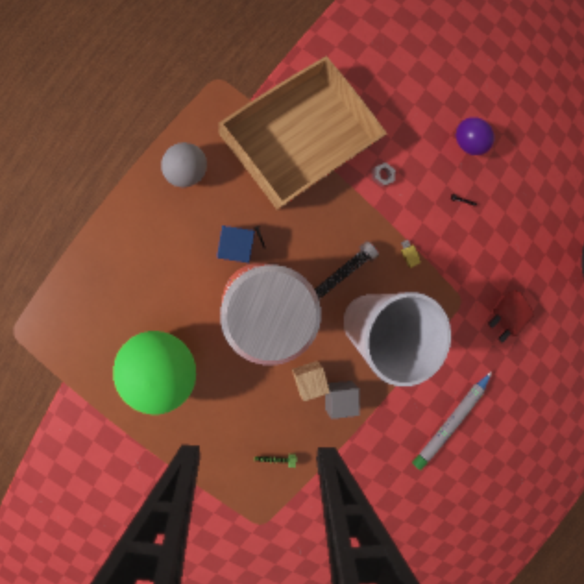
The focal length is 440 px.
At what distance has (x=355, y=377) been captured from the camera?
41.8 centimetres

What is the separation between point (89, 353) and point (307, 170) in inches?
10.55

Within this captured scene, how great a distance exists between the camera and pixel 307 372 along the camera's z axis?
1.262 ft

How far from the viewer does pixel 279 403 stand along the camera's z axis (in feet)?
1.343

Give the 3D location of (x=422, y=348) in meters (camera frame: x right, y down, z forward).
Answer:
(0.109, 0.046, 0.350)

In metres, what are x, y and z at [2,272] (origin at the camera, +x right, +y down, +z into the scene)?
(-0.803, -0.067, 1.027)

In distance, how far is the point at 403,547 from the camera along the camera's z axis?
1.465ft

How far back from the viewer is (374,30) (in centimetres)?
39.4

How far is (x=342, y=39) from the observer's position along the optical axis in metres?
0.391

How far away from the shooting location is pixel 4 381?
41.24 inches

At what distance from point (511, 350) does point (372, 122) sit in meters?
0.285

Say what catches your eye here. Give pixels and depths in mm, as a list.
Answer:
- block [235,244]: 364 mm
- can [268,313]: 278 mm
- bolt [348,268]: 394 mm
- cube [342,400]: 390 mm
- cup [400,335]: 391 mm
- ball [154,372]: 321 mm

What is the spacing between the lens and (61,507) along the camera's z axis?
0.385m
